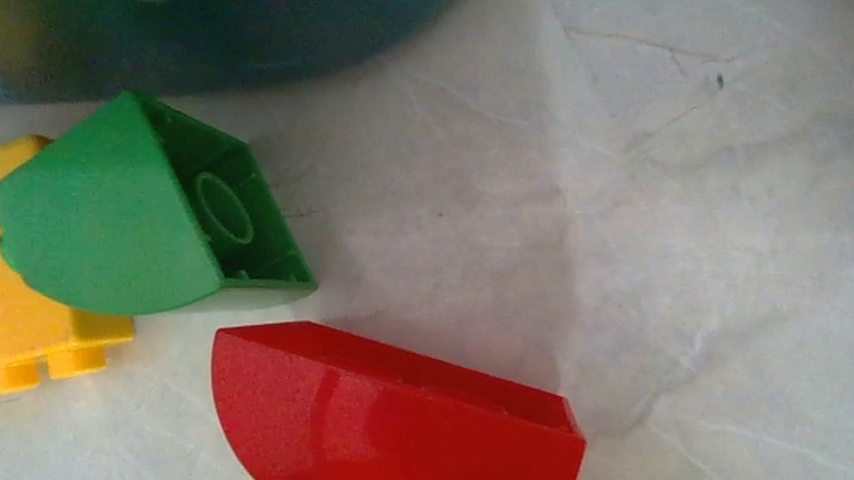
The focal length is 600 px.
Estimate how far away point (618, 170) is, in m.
0.099
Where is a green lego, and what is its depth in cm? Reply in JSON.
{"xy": [144, 210], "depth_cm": 8.2}
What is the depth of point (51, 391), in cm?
12.2
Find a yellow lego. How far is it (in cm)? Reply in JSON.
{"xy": [5, 328], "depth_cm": 10.6}
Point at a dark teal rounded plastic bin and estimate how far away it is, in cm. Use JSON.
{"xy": [63, 11], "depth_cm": 6.2}
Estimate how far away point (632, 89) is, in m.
0.099
